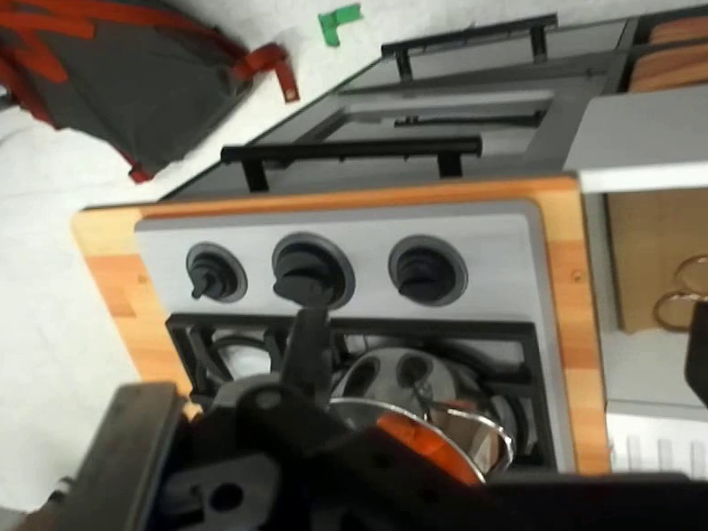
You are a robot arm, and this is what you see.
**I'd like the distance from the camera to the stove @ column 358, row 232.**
41.8 cm

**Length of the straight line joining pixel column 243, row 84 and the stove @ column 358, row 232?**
69.1 cm

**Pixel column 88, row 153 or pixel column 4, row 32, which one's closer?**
Pixel column 4, row 32

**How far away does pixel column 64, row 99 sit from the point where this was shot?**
107.3 cm

